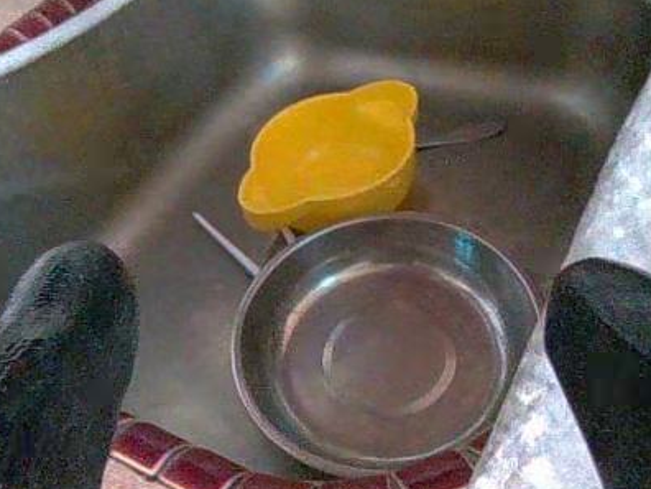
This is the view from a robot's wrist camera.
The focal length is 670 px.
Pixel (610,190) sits 16 cm from the camera.
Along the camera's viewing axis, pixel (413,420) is 33 cm out.
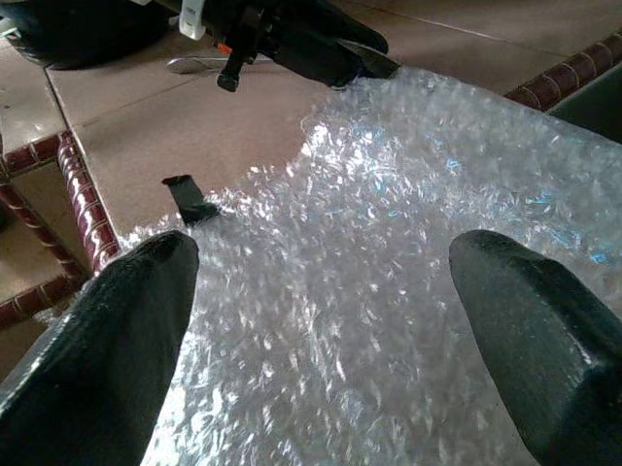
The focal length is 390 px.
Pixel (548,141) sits 13 cm from the camera.
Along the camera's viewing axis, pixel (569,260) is 10 cm out.
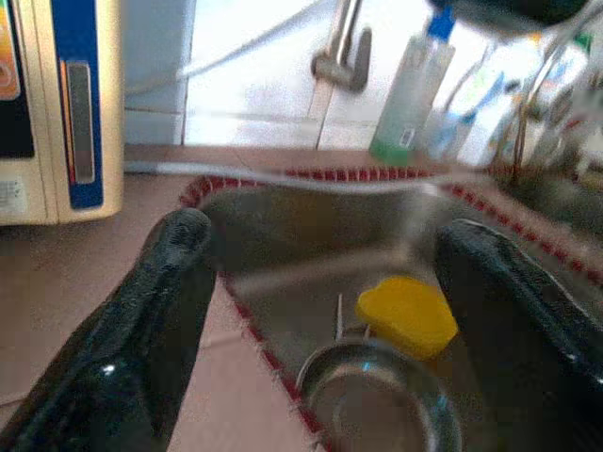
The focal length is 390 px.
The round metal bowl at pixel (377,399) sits 38 cm from the camera.
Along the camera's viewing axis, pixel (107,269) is 24 cm out.
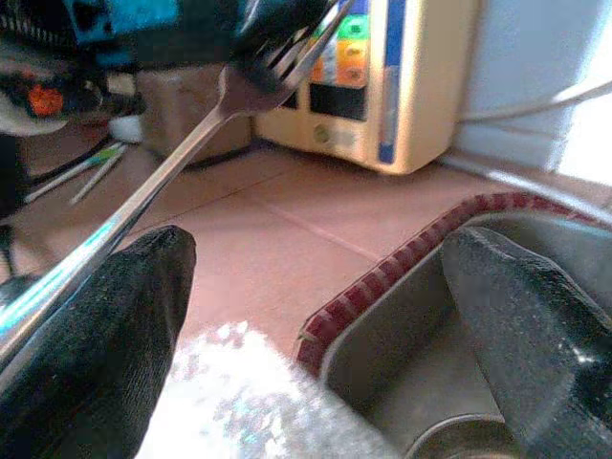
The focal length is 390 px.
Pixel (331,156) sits 46 cm from the camera.
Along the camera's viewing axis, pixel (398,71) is 32 cm out.
